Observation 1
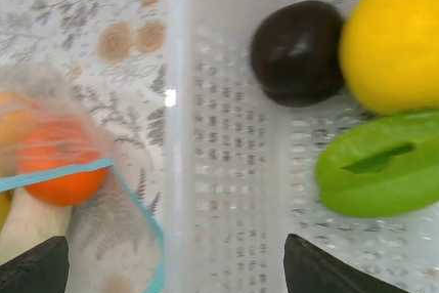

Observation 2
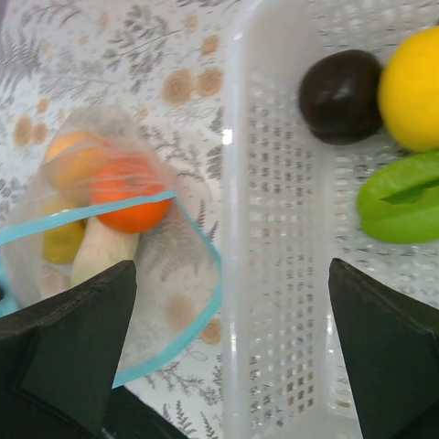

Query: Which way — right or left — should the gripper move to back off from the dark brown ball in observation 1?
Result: left
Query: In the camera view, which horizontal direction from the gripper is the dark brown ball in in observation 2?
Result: right
